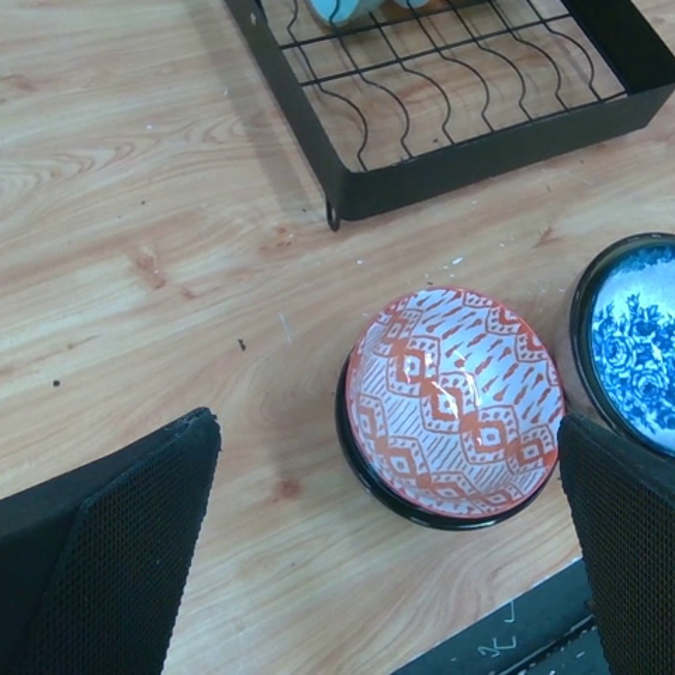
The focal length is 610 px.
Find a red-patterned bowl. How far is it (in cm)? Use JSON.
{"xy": [450, 400], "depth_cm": 35.1}
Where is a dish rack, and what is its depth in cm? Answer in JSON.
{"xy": [433, 94], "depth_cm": 48.9}
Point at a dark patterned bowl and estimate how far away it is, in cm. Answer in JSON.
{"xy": [670, 359], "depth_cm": 36.5}
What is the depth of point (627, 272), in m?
0.338
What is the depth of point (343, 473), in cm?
36.7
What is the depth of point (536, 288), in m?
0.437
